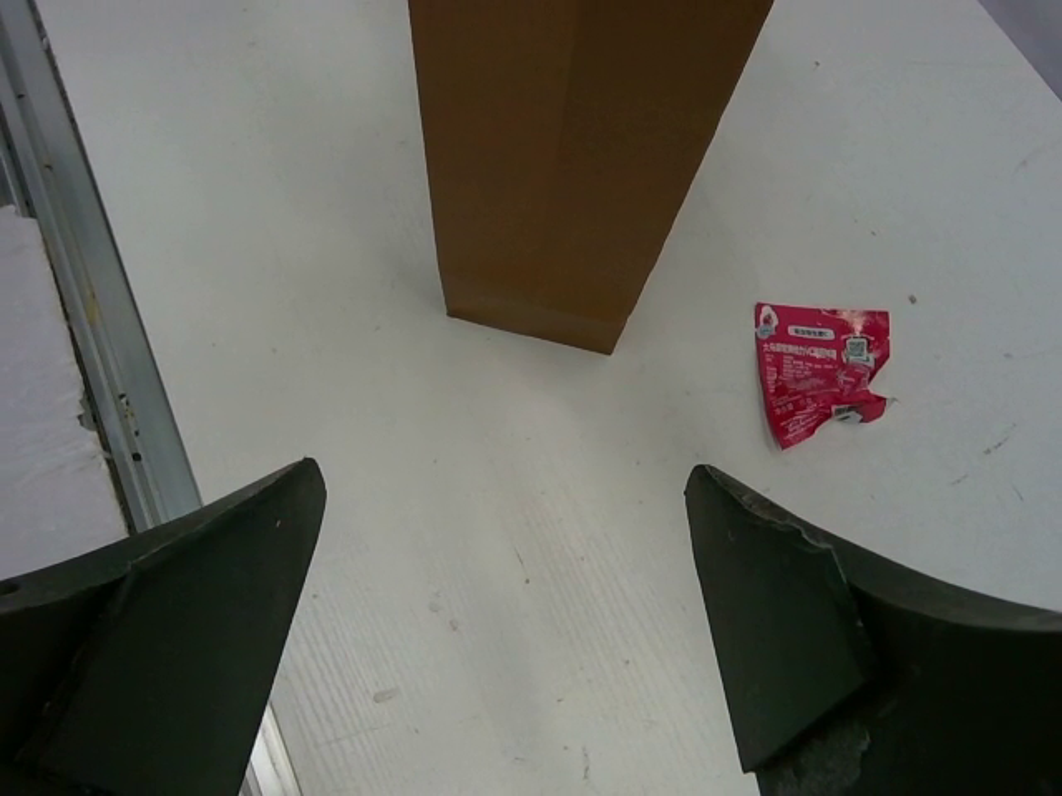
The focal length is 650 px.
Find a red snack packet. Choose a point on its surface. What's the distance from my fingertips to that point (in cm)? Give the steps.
Where the fingertips would meet: at (503, 480), depth ~ 14.9 cm
Red snack packet: at (820, 357), depth ~ 43.0 cm
Forward = object depth - fingertip depth = 43.0 - 14.9 = 28.1 cm
Right of the fingertips ~ 19.8 cm
Down from the fingertips ~ -5.0 cm
Total distance = sqrt(forward**2 + right**2 + down**2) = sqrt(28.1**2 + 19.8**2 + (-5.0)**2) = 34.7 cm
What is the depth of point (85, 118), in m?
0.451
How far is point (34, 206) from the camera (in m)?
0.432
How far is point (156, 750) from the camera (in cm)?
8.5
